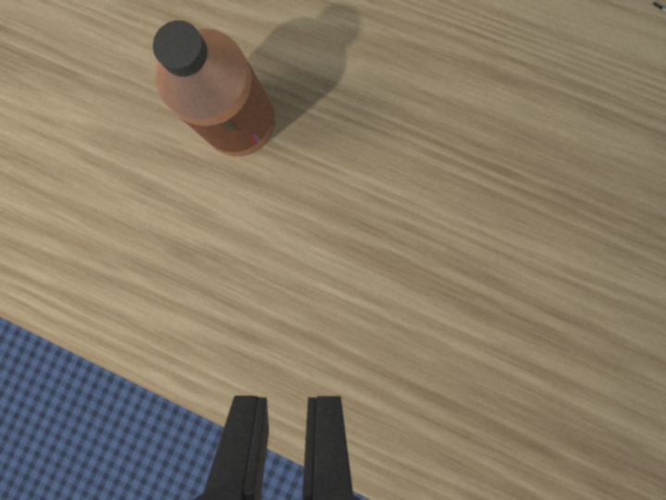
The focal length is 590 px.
1. Can you tell how far the point at (154, 423) is from the camera in m?
1.101 m
2. Can you tell how far the bottle at (212, 88) is from the camera in m?
0.377 m
3. Can you tell how far the bolt at (659, 6) is from the camera in m?
0.470 m
4. Can you tell how far the point at (6, 380) is from the camera in m?
1.134 m
